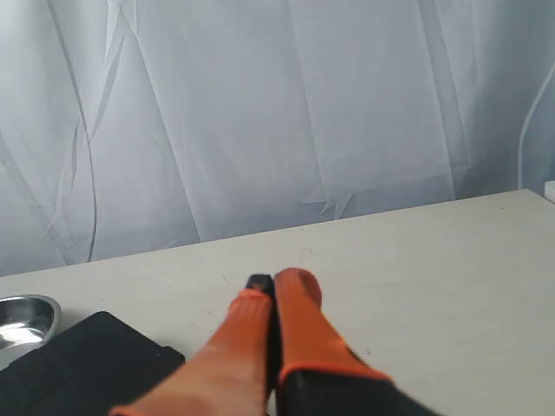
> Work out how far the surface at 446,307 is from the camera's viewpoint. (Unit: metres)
The surface at 446,307 sits about 0.449 metres away.
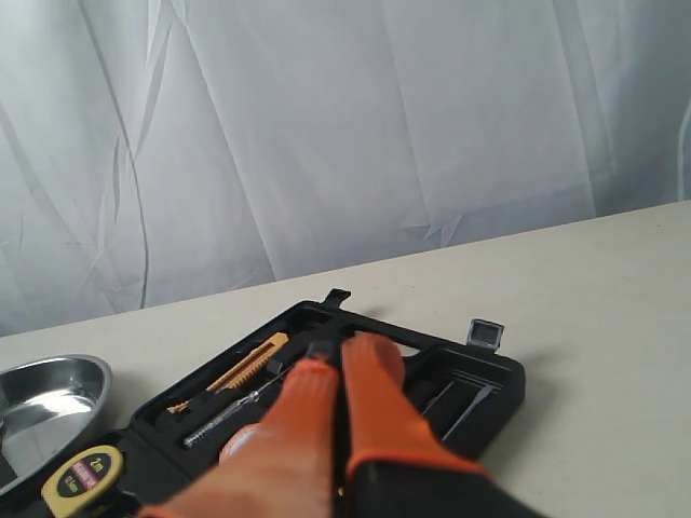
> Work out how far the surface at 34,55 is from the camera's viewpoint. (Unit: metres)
The surface at 34,55 sits about 0.697 metres away.
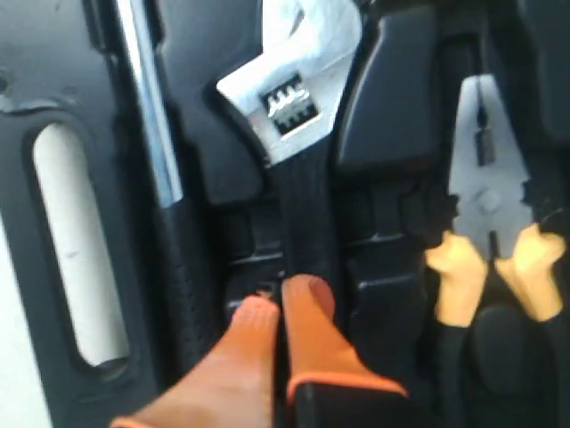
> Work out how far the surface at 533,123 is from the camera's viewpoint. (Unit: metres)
The surface at 533,123 sits about 0.138 metres away.
